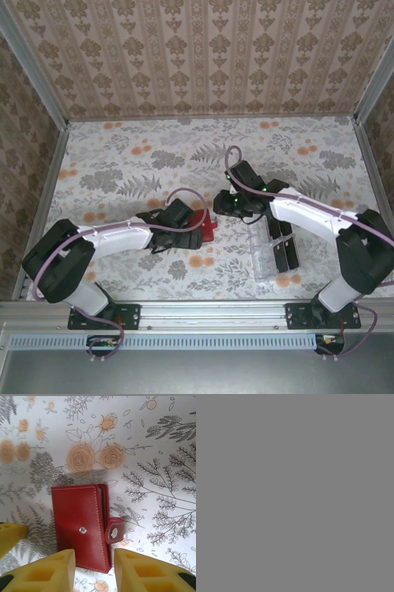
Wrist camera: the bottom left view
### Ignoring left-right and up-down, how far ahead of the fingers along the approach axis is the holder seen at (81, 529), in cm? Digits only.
8.1

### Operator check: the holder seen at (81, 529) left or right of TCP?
left

